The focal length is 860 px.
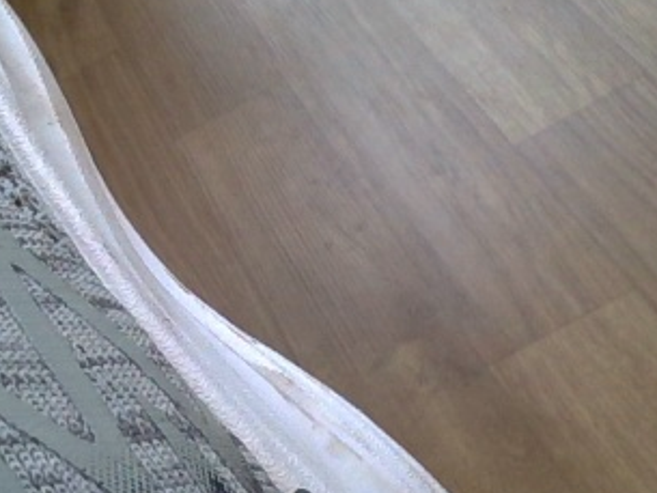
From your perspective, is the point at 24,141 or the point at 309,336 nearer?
the point at 24,141

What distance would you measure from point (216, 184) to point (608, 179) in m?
0.293

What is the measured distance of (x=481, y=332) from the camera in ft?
1.977

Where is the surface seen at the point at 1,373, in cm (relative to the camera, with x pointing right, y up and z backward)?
(-3.0, -1.2, -7.5)

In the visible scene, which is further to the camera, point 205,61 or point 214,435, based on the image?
point 205,61

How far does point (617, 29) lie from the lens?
71.6 centimetres

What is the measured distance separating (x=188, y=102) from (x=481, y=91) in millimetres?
245

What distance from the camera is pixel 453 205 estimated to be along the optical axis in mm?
657

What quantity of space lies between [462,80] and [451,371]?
249 mm

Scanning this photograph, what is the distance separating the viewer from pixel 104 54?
0.806m

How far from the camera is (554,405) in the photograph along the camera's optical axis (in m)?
0.571

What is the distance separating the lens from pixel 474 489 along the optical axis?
1.800ft

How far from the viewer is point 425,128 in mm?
698

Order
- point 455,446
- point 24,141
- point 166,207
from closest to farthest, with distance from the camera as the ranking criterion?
1. point 24,141
2. point 455,446
3. point 166,207

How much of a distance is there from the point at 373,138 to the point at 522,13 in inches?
6.38

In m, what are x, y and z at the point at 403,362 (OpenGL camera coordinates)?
(0.050, -0.081, -0.599)

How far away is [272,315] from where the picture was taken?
24.91 inches

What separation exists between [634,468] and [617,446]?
1.6 cm

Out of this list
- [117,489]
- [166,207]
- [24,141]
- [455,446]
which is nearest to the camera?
[117,489]

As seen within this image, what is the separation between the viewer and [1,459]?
0.216 ft

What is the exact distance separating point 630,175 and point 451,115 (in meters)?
0.138

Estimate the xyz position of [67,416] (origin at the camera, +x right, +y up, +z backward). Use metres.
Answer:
(-0.023, -0.015, -0.074)

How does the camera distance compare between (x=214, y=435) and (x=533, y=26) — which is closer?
(x=214, y=435)
